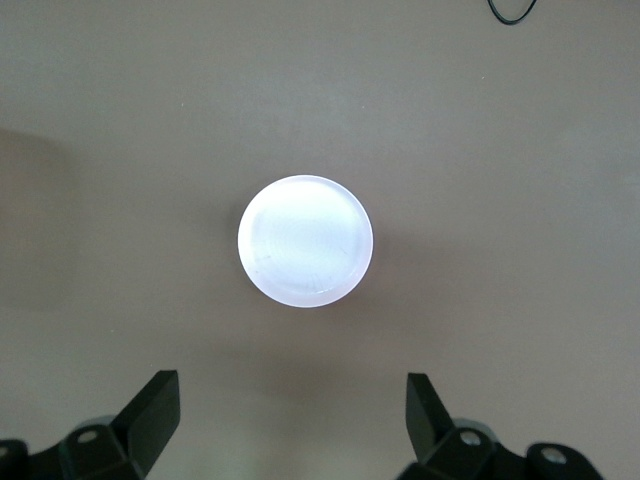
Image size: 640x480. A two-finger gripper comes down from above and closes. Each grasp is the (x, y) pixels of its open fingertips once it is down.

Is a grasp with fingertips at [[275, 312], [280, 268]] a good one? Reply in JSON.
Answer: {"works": true}

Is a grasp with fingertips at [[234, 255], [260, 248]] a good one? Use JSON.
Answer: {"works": true}

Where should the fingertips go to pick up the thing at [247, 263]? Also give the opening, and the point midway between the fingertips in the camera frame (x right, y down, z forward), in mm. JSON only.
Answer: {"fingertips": [[229, 250], [264, 244]], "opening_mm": 50, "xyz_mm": [-107, 8, 548]}

